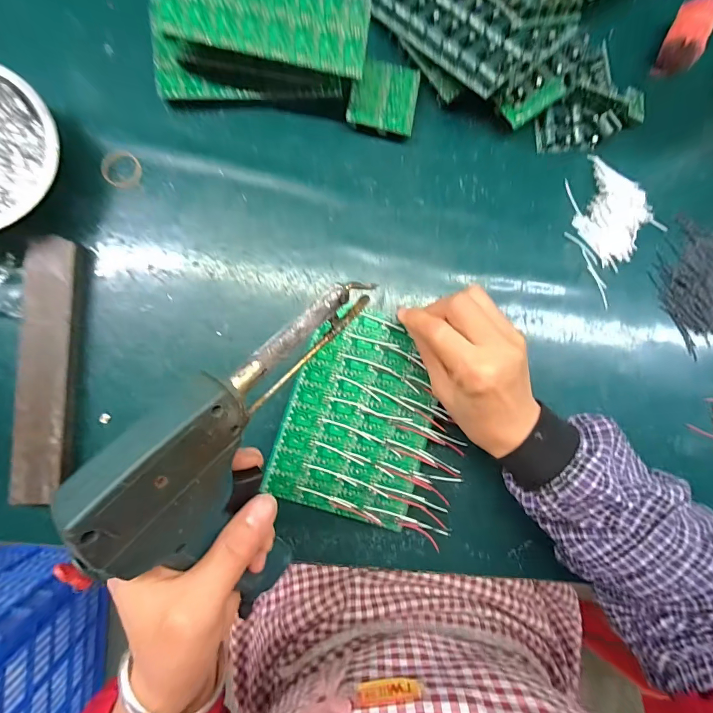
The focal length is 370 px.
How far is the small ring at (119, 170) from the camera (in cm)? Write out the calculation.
Endpoints: (100, 170), (142, 170)
Actual size ~ 3.5 cm
Apparent size = 142 - 100 = 42 px
Depth = focal length * actual size / apparent size = 370 * 3.5 / 42 = 30.8 cm
